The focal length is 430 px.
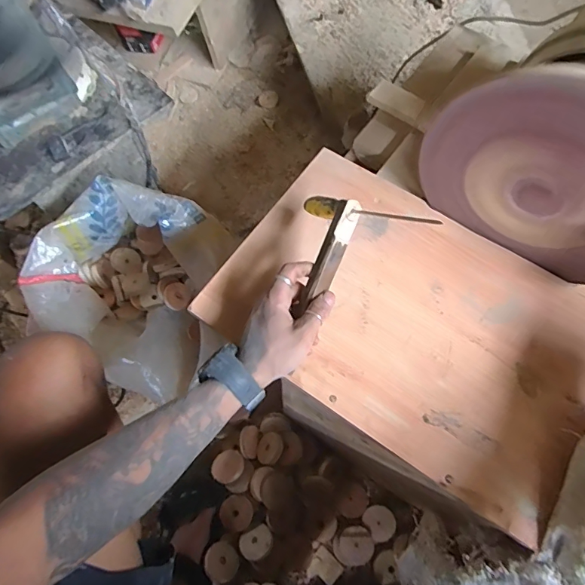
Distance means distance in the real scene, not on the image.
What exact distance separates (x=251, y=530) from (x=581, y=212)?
0.62 m

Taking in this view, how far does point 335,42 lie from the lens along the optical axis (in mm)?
1065

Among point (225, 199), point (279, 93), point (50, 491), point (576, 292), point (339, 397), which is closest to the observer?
point (50, 491)

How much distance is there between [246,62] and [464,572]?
4.194 feet

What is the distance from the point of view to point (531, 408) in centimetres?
45.2

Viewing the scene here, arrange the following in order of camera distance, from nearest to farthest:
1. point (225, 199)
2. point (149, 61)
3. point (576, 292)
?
point (576, 292), point (225, 199), point (149, 61)

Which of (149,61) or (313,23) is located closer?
(313,23)

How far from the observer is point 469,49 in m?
0.74

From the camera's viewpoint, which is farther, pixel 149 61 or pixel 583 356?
pixel 149 61

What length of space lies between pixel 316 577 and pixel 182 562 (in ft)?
0.68

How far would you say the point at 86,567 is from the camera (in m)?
0.46

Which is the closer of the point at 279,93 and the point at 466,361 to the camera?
the point at 466,361

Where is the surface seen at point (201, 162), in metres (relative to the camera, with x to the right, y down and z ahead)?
(-0.227, -0.324, 1.067)

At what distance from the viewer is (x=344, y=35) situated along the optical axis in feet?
3.51

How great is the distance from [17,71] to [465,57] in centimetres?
67.2

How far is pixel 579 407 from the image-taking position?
0.45m

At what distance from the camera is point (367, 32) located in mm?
1073

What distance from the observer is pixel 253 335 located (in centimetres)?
42.9

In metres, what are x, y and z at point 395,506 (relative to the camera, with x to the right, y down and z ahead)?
(0.161, 0.335, 0.668)

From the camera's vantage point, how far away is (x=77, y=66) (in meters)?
0.71

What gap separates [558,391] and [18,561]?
51.1 cm

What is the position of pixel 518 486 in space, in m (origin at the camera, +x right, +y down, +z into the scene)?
(0.224, 0.193, 0.425)

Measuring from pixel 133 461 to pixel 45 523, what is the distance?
70 millimetres
